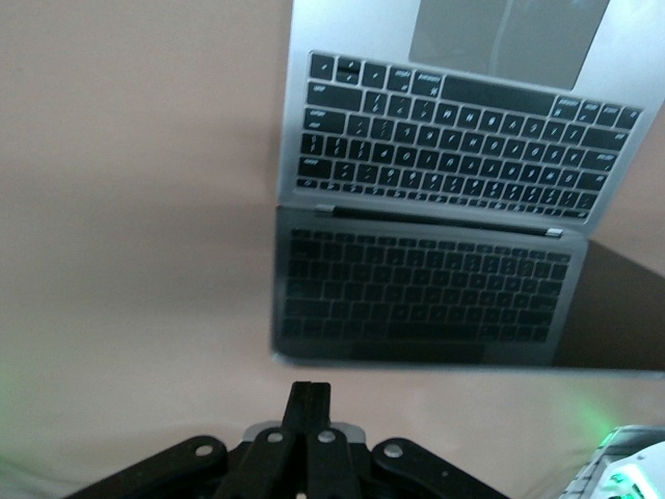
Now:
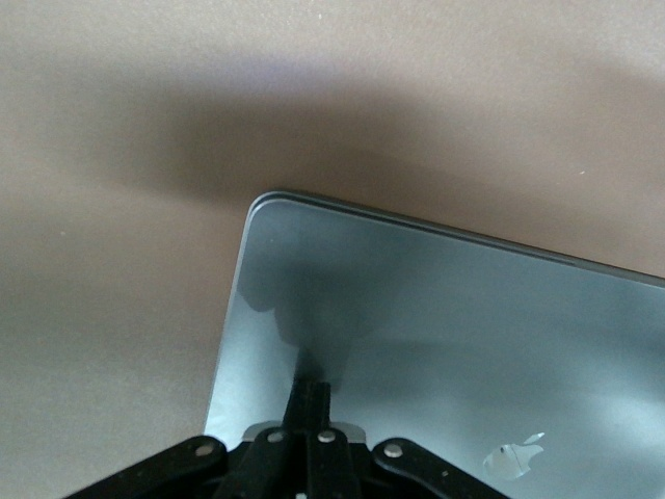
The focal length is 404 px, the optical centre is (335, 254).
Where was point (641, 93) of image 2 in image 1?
out of view
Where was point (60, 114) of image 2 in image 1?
out of view
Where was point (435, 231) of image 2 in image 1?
out of view
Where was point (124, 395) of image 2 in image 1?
[238, 53]
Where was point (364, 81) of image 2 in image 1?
out of view
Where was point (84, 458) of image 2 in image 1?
[217, 111]
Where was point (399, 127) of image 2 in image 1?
out of view
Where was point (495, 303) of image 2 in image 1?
out of view
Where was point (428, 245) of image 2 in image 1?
out of view
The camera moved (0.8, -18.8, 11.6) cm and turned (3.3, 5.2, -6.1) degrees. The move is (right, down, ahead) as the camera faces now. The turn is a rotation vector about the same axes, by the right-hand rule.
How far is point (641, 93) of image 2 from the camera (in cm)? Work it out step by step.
In image 1: out of view, so can't triangulate
Depth by eye ≈ 13.2 cm
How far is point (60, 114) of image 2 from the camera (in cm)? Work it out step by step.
In image 1: out of view, so can't triangulate
Depth by eye ≈ 11.2 cm
